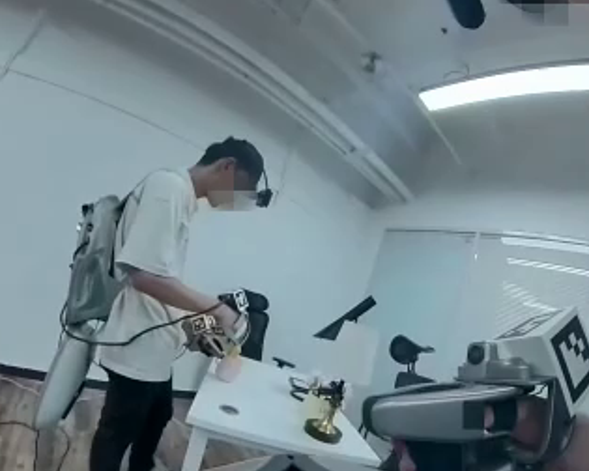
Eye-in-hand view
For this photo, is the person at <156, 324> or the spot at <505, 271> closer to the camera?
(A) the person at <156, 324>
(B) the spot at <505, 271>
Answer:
A
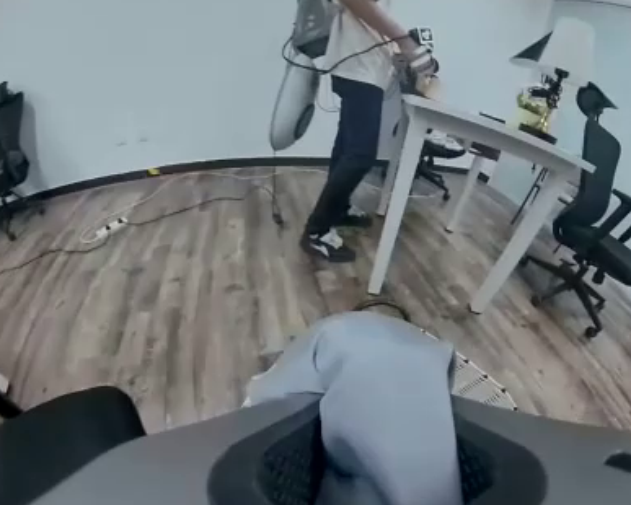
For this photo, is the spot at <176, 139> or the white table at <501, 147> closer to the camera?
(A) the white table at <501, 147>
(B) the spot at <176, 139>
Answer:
A
